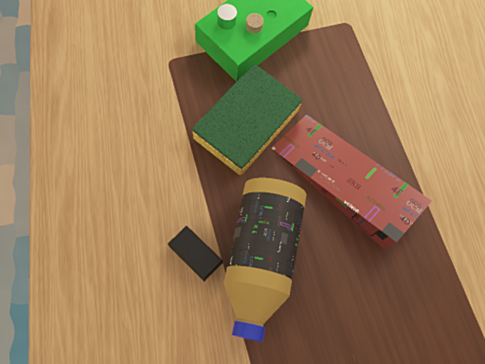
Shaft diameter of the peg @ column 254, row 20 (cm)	2.0
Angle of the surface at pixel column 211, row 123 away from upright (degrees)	90
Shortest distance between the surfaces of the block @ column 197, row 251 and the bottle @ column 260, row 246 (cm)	0.9
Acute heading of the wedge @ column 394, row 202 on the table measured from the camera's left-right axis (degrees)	44
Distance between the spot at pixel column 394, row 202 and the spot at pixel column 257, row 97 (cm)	19.1
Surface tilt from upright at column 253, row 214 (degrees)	55
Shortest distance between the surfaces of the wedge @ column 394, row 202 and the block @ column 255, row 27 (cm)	8.7
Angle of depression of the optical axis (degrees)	70
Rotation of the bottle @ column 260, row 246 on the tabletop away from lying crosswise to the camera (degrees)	78
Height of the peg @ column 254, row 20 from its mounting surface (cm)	1.1
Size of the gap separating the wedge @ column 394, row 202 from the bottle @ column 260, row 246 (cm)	3.0
